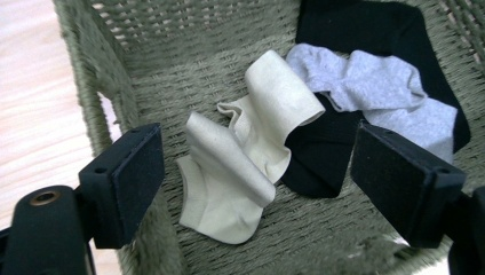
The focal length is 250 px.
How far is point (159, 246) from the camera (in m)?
0.16
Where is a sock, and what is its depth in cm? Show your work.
Position in the image: (229, 191)
Edge pixels: (178, 164), (268, 203)
Apparent size = sqrt((268 - 178)**2 + (203 - 164)**2) = 98 px
Physical size ~ 9.3 cm
Distance = focal length * physical size / apparent size = 250 * 9.3 / 98 = 23.7 cm
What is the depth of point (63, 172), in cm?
24.0
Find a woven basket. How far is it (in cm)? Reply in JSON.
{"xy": [164, 54], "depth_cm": 26.6}
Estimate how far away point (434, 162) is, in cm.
7.0
